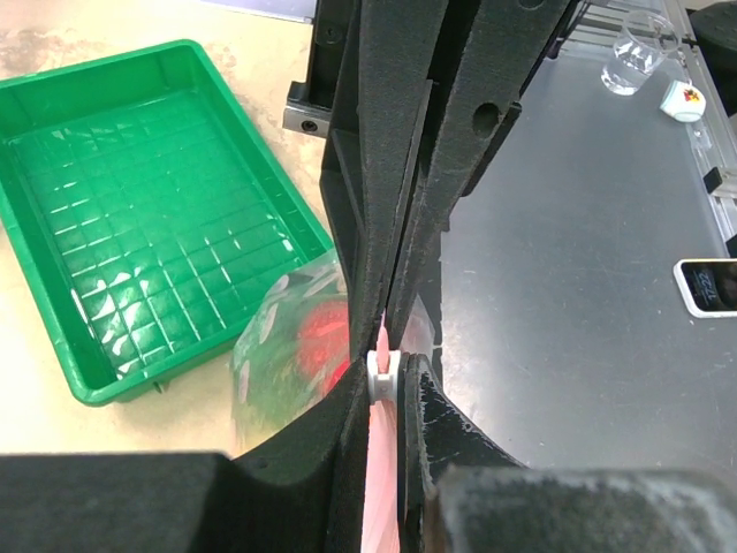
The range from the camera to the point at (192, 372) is 48.1 cm.
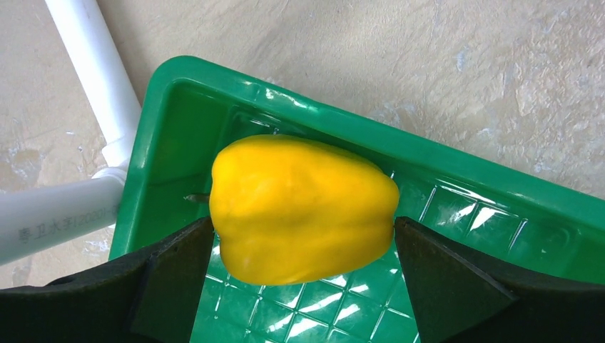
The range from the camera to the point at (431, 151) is 12.3 cm.
